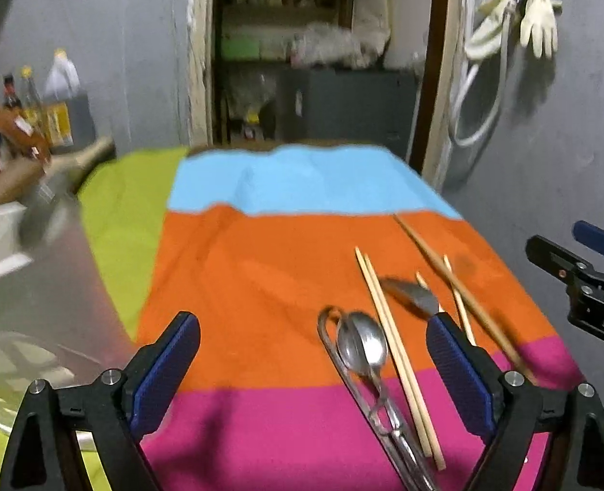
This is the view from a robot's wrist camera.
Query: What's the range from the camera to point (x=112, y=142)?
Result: Roughly 59.5 centimeters.
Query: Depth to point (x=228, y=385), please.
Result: Roughly 16.4 centimeters.
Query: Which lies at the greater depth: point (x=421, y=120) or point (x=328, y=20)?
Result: Point (x=328, y=20).
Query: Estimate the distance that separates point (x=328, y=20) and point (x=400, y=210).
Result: Roughly 188.4 centimeters.
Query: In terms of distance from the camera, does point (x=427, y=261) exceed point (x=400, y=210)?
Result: No.
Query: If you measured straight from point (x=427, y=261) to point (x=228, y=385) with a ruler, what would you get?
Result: Roughly 20.9 centimeters.
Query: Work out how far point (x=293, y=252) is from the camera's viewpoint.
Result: Roughly 26.8 centimeters.
